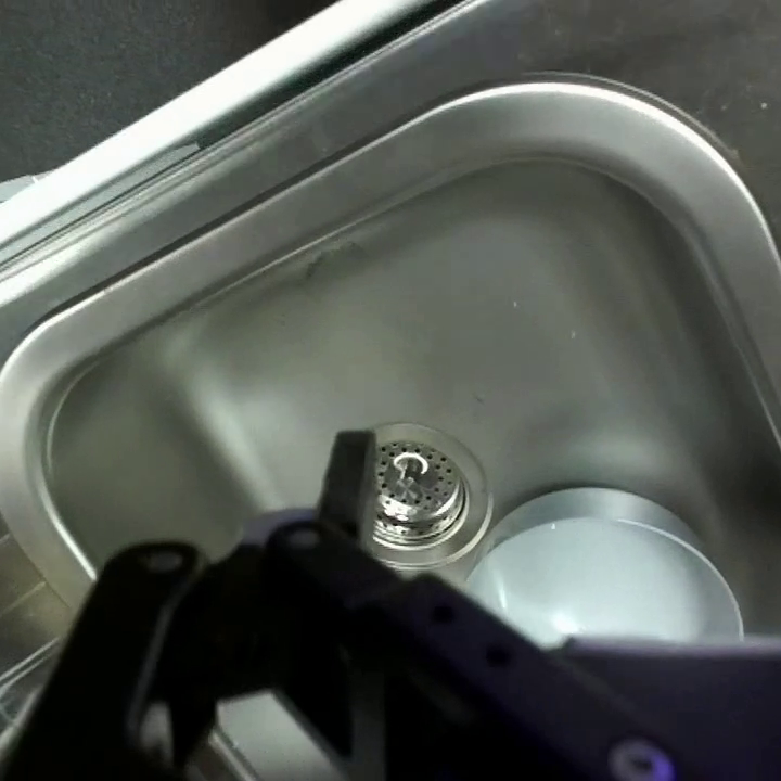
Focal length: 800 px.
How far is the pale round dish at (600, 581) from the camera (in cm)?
50.4
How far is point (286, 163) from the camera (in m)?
0.326
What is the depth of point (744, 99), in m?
0.298
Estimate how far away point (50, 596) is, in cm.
44.0
